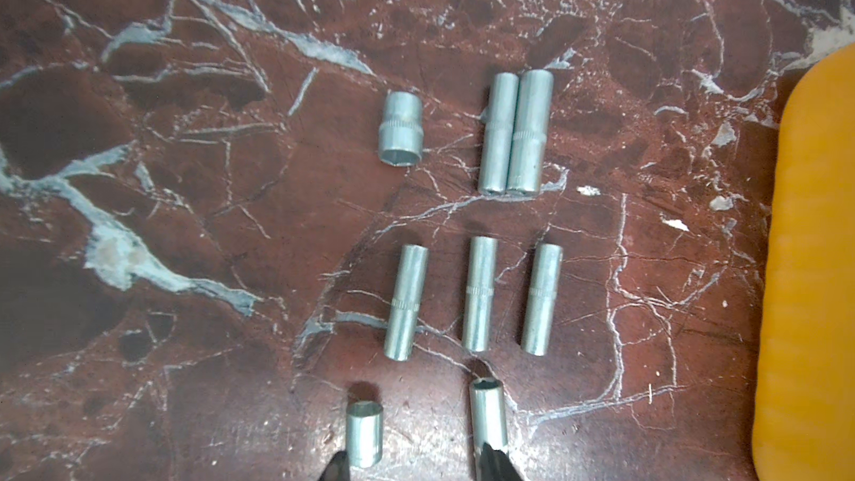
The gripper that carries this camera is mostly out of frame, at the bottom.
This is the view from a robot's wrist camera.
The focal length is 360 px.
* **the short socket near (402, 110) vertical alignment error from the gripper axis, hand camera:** 7.5 cm up.
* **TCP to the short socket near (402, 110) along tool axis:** 8.7 cm.
